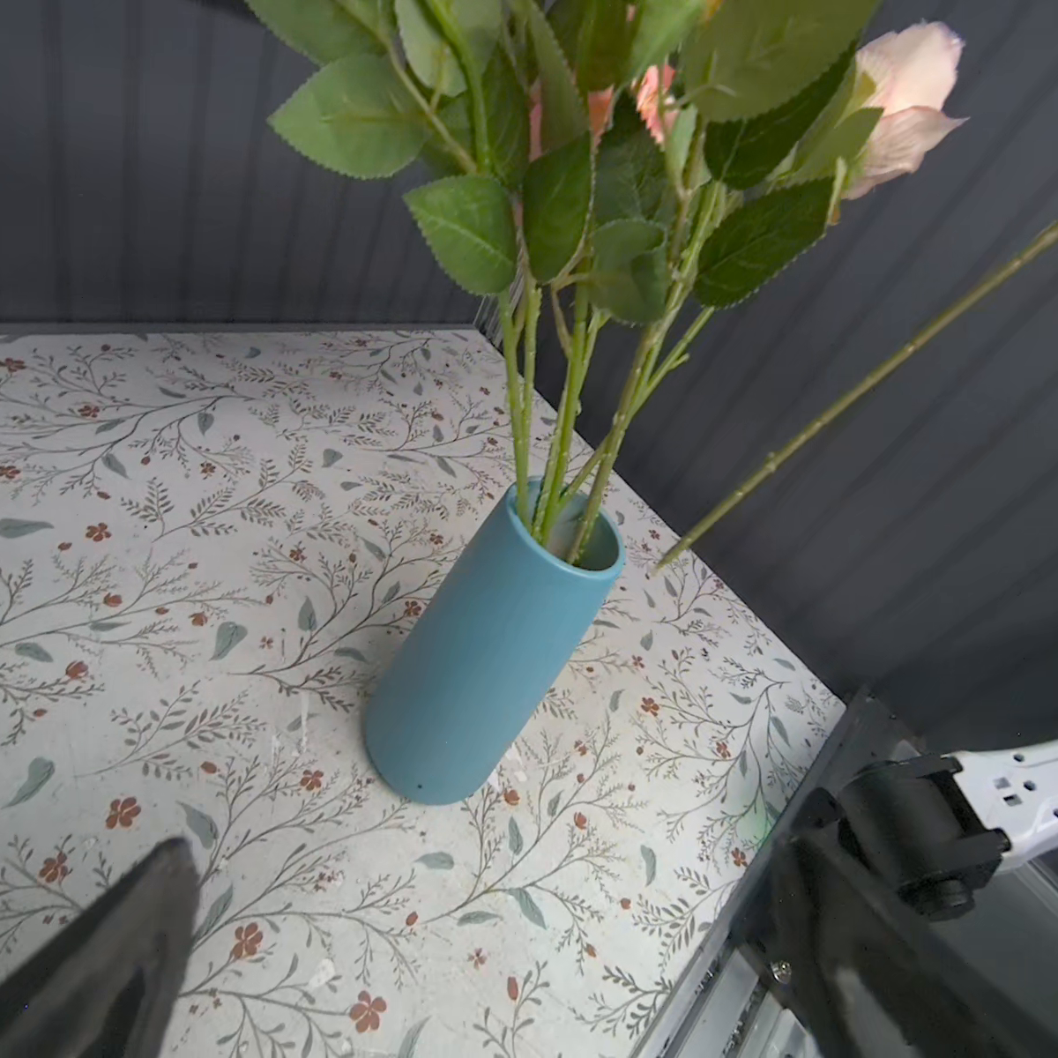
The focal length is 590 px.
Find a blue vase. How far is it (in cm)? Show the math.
Position in the image: (502, 626)
Opposite edges: (429, 606), (550, 685)
Span in pixels = √((550 - 429)² + (685 - 606)²) = 145 px
Real span ≈ 8.0 cm
Distance from the camera = focal length · real span / span in pixels = 590 · 8.0 / 145 = 32.6 cm
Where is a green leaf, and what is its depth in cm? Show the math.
Position in the image: (462, 207)
Opposite edges: (445, 177), (504, 288)
Span in pixels = √((504 - 445)² + (288 - 177)²) = 126 px
Real span ≈ 4.2 cm
Distance from the camera = focal length · real span / span in pixels = 590 · 4.2 / 126 = 19.7 cm
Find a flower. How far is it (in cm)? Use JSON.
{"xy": [908, 60], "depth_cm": 28.8}
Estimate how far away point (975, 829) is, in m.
0.38
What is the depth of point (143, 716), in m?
0.37
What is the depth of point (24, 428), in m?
0.47
